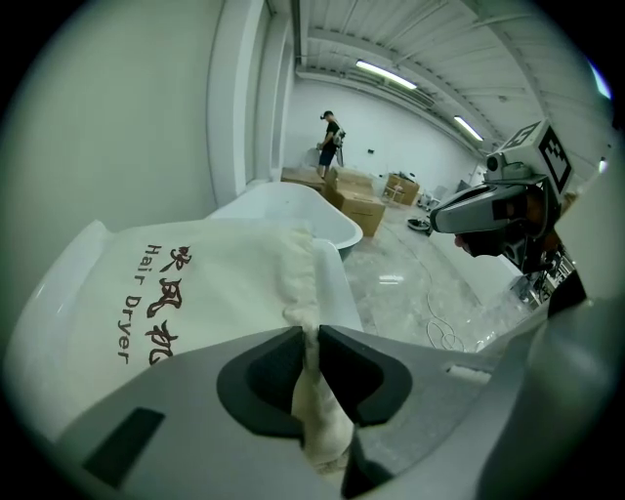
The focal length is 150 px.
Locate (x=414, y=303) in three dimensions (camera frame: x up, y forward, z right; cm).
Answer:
(-47.2, 115.9, 95.5)

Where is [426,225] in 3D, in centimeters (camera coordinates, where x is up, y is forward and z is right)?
(51.4, 234.9, 217.4)

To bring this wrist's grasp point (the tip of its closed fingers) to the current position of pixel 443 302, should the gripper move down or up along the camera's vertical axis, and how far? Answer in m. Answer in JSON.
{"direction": "down", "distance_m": 0.471}

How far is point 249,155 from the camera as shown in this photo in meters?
1.404

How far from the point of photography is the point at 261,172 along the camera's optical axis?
1684 millimetres

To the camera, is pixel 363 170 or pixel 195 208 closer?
pixel 195 208

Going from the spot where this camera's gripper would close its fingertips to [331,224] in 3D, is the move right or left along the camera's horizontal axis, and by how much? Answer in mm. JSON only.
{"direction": "right", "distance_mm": 122}

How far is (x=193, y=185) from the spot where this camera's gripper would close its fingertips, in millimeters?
940

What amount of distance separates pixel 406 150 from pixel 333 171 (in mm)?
3235

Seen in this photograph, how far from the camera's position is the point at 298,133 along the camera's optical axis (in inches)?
120.08

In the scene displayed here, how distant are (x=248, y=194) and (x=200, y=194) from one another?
14.20 inches

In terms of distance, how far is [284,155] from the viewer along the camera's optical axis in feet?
11.153

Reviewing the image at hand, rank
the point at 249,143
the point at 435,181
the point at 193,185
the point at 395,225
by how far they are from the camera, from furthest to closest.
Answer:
the point at 435,181
the point at 395,225
the point at 249,143
the point at 193,185

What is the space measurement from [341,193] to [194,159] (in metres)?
1.425

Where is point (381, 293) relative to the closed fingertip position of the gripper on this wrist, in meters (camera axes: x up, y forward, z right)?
(-0.311, 1.094, 0.612)

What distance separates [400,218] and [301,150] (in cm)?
288.9

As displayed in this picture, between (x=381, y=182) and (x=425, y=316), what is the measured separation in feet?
11.087

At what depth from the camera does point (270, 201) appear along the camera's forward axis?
1378 millimetres

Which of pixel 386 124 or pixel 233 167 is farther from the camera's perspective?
pixel 386 124

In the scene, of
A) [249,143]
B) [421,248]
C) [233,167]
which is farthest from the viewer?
[421,248]

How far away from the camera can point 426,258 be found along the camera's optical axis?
5.731 ft

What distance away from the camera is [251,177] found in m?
1.607

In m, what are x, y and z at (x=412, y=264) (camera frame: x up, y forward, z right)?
(-0.146, 1.597, 1.243)

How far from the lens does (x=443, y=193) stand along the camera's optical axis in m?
3.248

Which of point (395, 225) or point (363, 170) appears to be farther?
point (363, 170)

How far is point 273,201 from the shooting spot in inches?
55.37

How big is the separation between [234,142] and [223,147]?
0.080 meters
